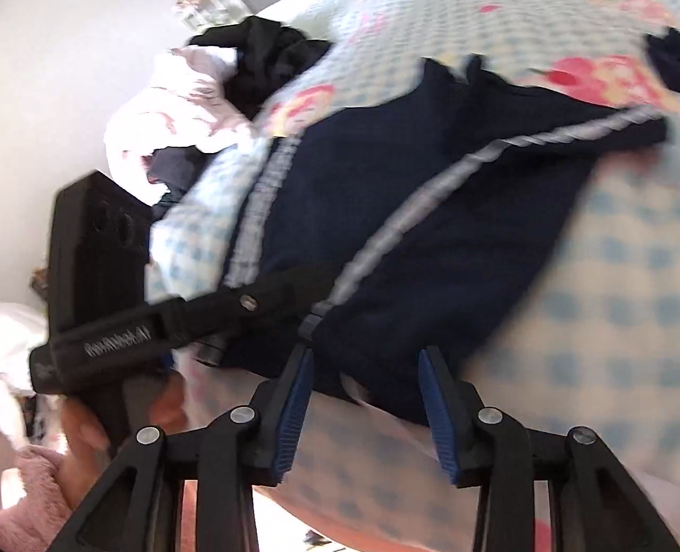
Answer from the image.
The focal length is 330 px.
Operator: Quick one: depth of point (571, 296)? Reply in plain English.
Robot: 9.9 centimeters or so.
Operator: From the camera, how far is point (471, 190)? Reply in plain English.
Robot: Looks like 14.2 centimeters.
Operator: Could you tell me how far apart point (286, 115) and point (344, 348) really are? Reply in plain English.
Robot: Approximately 25.8 centimeters.
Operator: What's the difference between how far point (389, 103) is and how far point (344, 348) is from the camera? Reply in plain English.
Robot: Something like 6.0 centimeters.
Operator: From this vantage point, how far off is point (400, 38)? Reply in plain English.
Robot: Roughly 27.4 centimeters from the viewpoint.
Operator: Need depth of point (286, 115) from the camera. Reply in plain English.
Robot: Close to 30.0 centimeters.
